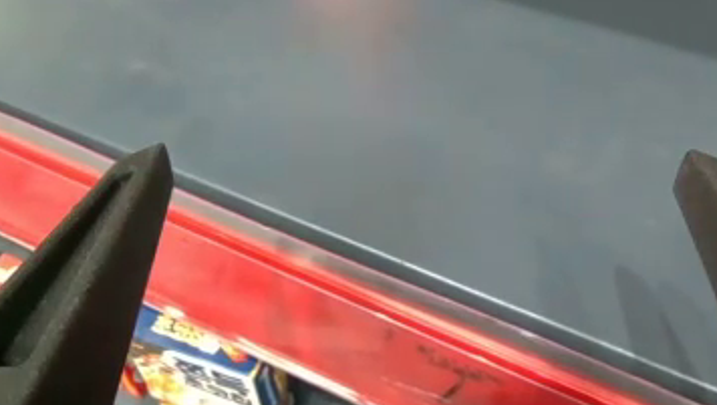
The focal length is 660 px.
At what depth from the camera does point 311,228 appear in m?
0.18

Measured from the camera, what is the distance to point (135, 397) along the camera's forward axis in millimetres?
543

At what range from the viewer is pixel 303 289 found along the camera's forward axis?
6.96 inches

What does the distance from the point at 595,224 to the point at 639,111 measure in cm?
5.0

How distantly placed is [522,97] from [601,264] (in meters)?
0.07

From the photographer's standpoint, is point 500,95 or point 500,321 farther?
point 500,95

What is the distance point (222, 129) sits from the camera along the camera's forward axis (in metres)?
0.20

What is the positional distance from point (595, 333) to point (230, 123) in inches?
4.80

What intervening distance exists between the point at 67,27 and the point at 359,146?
0.12 meters

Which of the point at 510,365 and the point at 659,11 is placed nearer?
the point at 510,365

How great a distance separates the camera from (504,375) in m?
0.16

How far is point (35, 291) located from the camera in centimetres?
8.8

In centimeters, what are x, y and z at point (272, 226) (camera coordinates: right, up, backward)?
(-2.3, -0.7, -18.3)

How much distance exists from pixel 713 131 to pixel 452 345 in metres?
0.11

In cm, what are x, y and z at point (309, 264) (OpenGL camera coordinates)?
(-1.3, -1.6, -17.4)

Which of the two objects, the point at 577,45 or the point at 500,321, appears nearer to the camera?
the point at 500,321

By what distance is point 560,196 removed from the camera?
7.40 inches

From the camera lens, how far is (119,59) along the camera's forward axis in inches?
8.90

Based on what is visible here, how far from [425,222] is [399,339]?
3.3 centimetres

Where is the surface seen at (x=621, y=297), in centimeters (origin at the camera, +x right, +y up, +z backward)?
(6.7, -2.4, -16.8)

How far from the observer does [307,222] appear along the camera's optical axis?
0.18 metres
